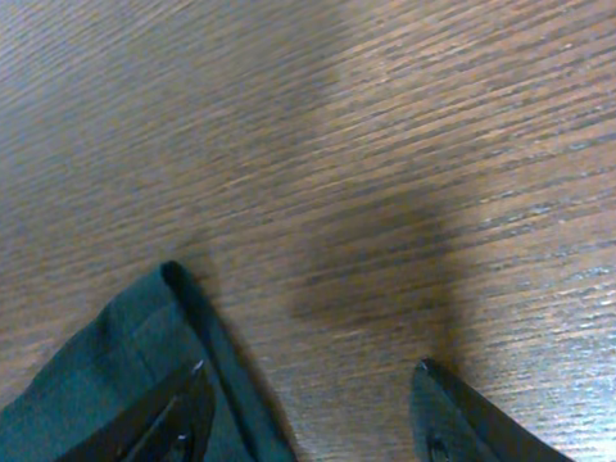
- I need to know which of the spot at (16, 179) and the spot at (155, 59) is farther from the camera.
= spot at (16, 179)
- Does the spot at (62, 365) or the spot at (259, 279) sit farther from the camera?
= spot at (62, 365)
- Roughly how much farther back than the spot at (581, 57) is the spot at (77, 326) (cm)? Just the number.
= 4.8
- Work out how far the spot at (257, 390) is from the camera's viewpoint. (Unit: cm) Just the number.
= 11.4
